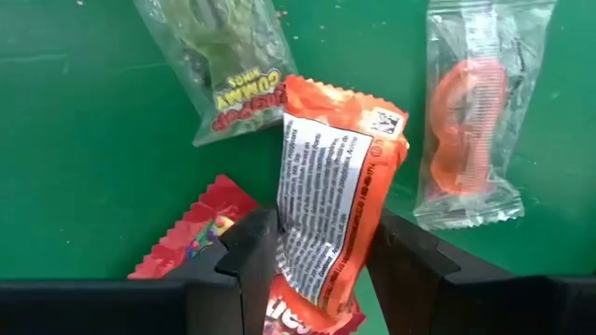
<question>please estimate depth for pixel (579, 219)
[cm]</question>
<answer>12.8 centimetres or so.</answer>
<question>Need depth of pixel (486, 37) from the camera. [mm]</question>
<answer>It's 95 millimetres away.</answer>
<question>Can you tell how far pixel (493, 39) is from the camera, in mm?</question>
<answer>95 millimetres from the camera.</answer>
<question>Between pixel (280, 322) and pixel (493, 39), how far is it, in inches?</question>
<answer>That's roughly 4.8 inches.</answer>
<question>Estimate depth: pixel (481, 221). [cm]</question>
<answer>The depth is 11.2 centimetres.</answer>
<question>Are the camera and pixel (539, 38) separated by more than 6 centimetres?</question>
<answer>Yes</answer>
